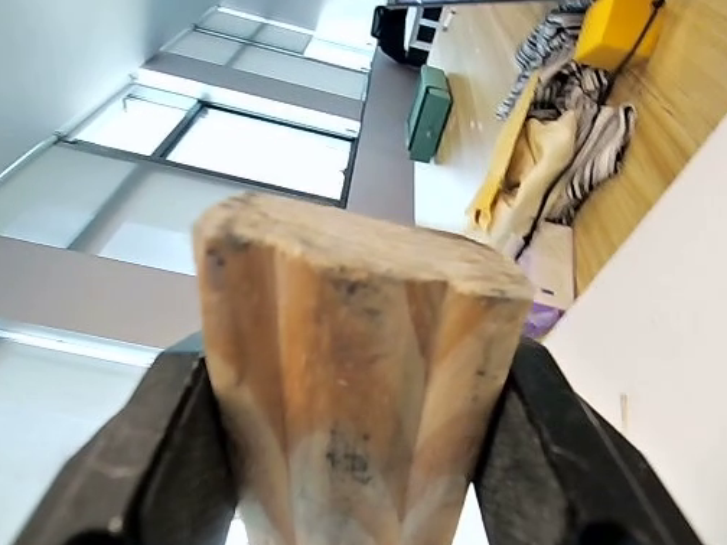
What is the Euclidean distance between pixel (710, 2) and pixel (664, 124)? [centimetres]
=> About 8.6 centimetres.
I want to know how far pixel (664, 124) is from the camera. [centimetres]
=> About 36.1 centimetres.
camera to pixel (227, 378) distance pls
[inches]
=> About 2.5 inches.
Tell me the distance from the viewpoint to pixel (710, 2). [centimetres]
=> About 33.9 centimetres.
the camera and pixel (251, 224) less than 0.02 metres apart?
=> No.
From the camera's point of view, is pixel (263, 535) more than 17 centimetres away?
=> No.
